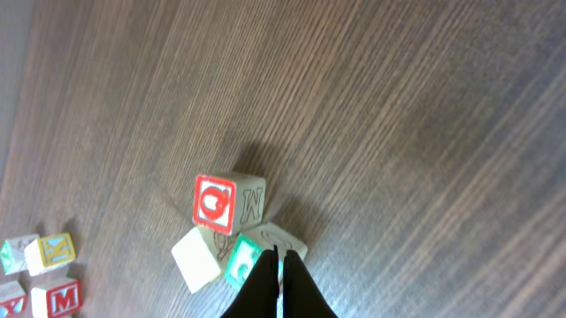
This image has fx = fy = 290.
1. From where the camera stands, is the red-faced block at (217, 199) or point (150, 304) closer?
red-faced block at (217, 199)
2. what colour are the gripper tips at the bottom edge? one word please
black
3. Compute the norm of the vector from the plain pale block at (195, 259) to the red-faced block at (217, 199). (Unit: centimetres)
4.1
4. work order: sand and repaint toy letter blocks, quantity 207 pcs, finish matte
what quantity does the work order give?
207 pcs
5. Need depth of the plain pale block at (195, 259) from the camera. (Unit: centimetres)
16.9
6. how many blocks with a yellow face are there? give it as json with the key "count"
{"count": 1}
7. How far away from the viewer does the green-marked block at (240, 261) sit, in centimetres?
15.0
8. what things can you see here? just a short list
toy letter blocks, wood-grain surface, gripper tips
